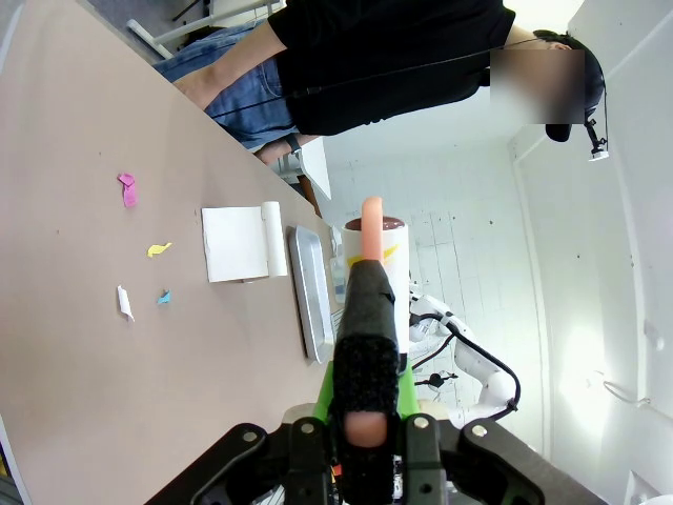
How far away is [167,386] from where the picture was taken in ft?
1.173

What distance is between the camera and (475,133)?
153.55 inches

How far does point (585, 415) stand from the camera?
2.684 metres

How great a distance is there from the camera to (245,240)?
522 millimetres

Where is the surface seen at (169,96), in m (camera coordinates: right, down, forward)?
(-0.219, -0.212, 0.435)

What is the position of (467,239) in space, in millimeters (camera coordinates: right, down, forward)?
(1451, -217, 4114)

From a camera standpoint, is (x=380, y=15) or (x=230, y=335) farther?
(x=380, y=15)

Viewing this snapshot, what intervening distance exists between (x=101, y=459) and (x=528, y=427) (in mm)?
4623

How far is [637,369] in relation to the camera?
189.7 centimetres

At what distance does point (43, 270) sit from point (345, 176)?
4.331m

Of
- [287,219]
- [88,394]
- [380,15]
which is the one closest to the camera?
[88,394]

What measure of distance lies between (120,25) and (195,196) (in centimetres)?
165.0

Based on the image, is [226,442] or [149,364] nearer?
[226,442]

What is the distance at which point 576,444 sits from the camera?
281.2 cm

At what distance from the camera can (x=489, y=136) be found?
12.872 ft

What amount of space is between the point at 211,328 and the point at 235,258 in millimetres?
101

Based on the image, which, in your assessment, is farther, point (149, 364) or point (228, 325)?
point (228, 325)

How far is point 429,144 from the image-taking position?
13.680 ft

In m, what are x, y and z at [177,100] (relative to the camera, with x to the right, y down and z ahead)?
(-0.218, -0.214, 0.458)

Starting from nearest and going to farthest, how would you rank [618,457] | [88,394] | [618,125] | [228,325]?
[88,394], [228,325], [618,125], [618,457]

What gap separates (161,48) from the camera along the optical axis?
69.68 inches

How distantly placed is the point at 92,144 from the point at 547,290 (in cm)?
407.9

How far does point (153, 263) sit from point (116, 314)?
0.276 feet
